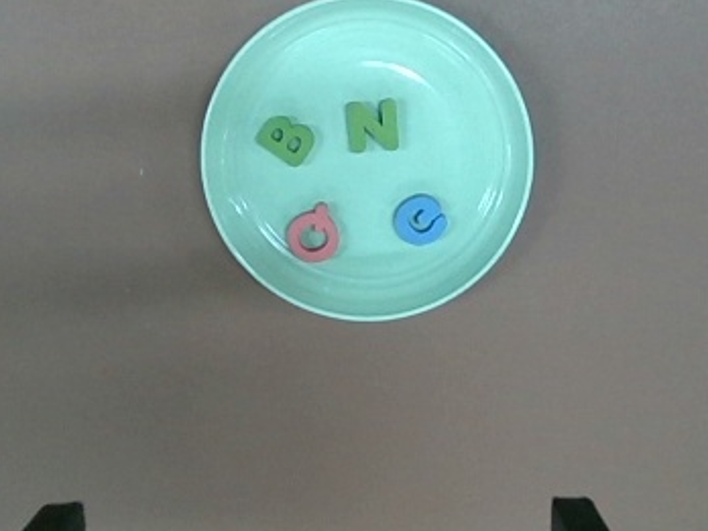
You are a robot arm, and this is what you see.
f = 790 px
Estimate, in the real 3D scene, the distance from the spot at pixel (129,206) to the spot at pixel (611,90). Approximately 0.311 m.
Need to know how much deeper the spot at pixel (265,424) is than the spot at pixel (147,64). It's 0.072 m farther away.
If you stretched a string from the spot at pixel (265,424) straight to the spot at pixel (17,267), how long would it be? Close to 0.196 m.
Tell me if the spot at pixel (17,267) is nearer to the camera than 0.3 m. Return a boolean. False
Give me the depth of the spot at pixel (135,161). Around 0.498 m.
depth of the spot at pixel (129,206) Estimated at 0.507 m.
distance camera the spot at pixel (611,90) Depth: 0.470 m.
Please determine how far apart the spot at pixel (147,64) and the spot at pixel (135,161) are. Somewhere around 0.062 m.
